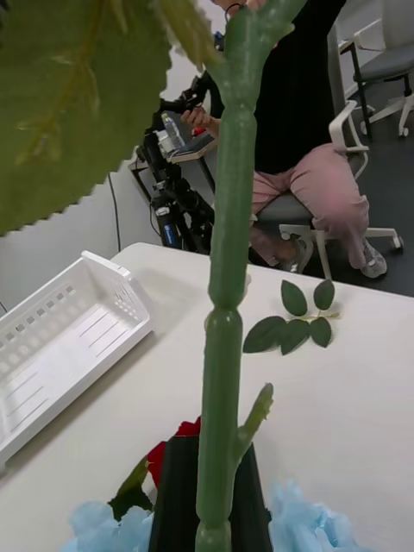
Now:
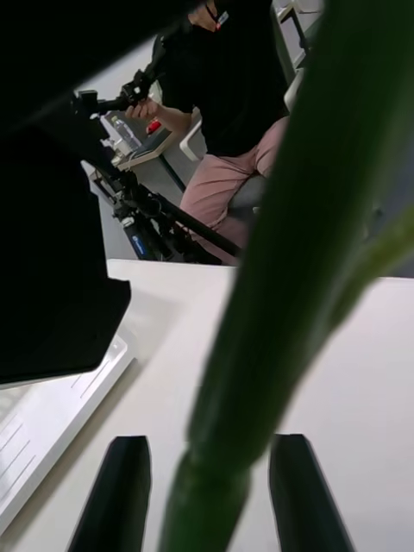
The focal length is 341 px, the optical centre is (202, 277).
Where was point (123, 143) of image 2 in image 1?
[168, 140]
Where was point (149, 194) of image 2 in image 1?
[188, 189]
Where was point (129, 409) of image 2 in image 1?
[141, 373]
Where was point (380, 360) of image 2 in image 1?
[378, 363]
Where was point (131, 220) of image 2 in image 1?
[167, 210]
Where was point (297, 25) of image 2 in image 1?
[354, 59]
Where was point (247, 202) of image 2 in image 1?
[274, 217]
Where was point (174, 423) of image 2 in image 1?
[182, 389]
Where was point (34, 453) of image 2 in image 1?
[46, 397]
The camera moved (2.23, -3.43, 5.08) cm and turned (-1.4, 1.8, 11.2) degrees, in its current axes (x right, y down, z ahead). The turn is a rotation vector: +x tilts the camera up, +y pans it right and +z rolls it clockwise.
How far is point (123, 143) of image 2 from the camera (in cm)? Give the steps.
In image 1: (168, 140)
Lens distortion: small
With the camera's turn undone = (168, 140) rotated by (1.4, -1.8, -11.2) degrees = (130, 140)
Disparity in x = 130 - 123 = 7 px, too small to triangulate
Estimated depth ≈ 178.0 cm
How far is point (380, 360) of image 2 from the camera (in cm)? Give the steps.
In image 1: (378, 363)
Lens distortion: small
With the camera's turn undone = (378, 363) rotated by (1.4, -1.8, -11.2) degrees = (376, 319)
Disparity in y = 319 - 360 = -41 px
Pixels from centre = 319 - 277 = 42 px
Depth = (focal length × move down - pixels from centre × move ahead) / disparity = (341 × (-3.43) - 42 × 5.08) / (-41) = (-1169.63 - 213.36) / (-41) = -1382.99 / (-41) = 33.7 cm
